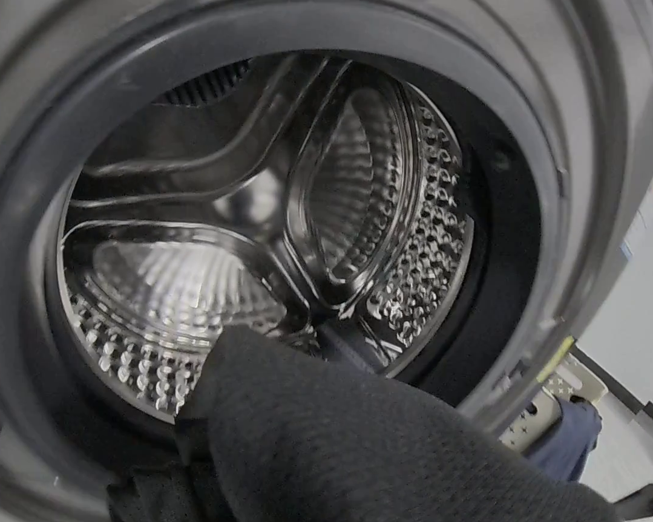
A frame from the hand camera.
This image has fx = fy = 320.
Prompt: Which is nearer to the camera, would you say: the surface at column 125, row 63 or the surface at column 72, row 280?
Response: the surface at column 125, row 63

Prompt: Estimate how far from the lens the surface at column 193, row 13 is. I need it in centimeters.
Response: Approximately 6.8 centimetres.

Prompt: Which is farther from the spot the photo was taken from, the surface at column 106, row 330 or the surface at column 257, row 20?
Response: The surface at column 106, row 330 is further.

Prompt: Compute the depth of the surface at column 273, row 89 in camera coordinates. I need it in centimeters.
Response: Somewhere near 34.1 centimetres.

